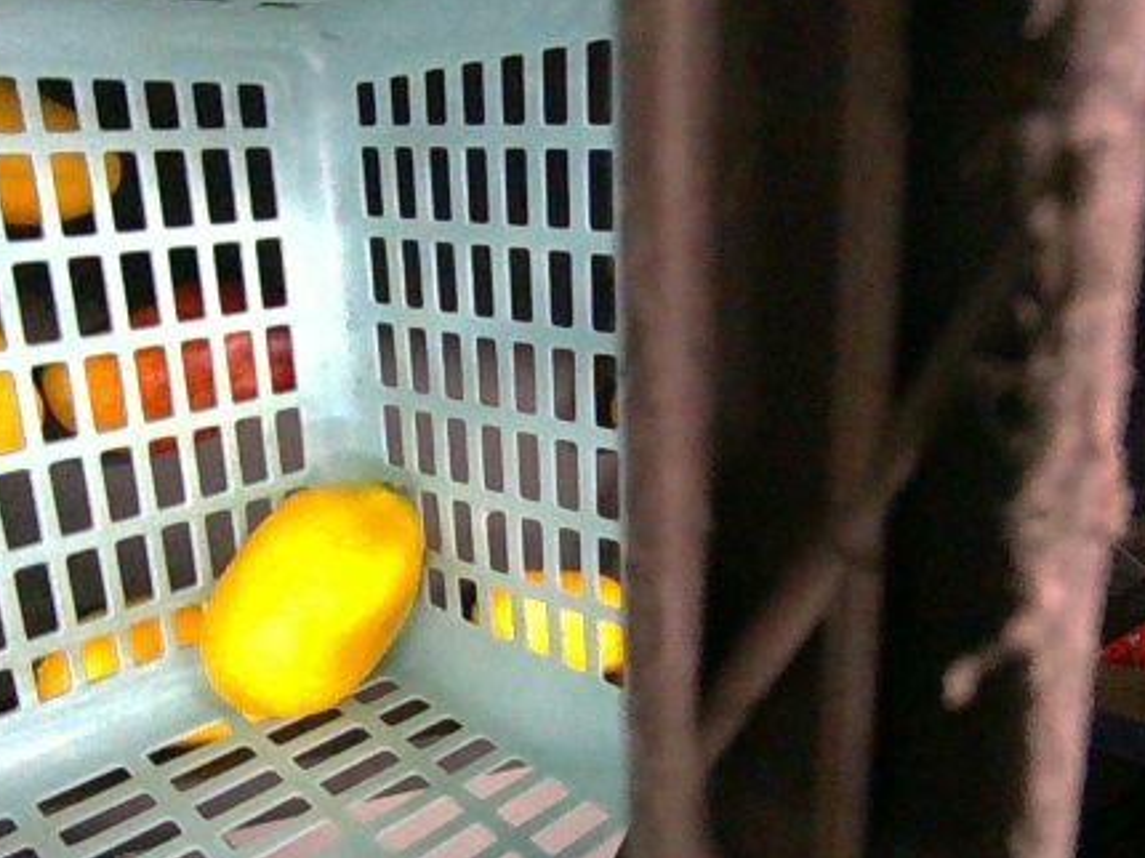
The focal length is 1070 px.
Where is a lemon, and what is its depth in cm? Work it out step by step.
Location: (312, 600)
Endpoints: (240, 710), (389, 486)
Span in the image = √((389 - 240)² + (710 - 486)²) = 269 px
Actual span ≈ 8.1 cm
Distance = focal length × actual span / span in the image = 1070 × 8.1 / 269 = 32.2 cm
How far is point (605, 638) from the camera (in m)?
0.304
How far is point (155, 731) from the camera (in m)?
0.321
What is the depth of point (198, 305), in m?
0.313
